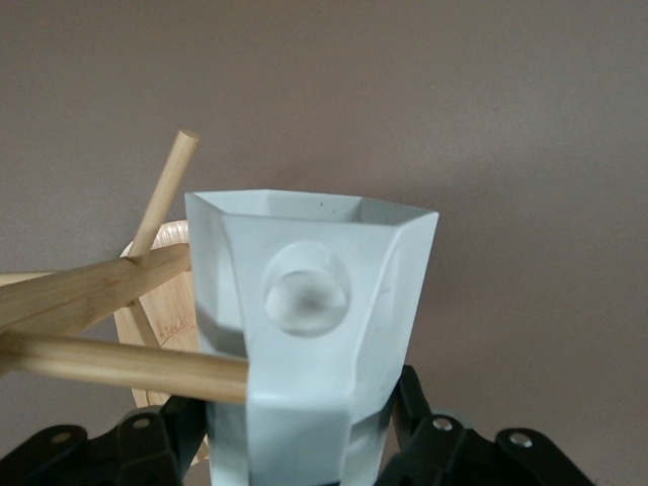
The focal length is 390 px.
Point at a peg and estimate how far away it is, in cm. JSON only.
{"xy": [122, 362], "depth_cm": 9.4}
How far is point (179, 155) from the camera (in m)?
0.18
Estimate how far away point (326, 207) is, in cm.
18.9
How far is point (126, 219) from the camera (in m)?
0.34
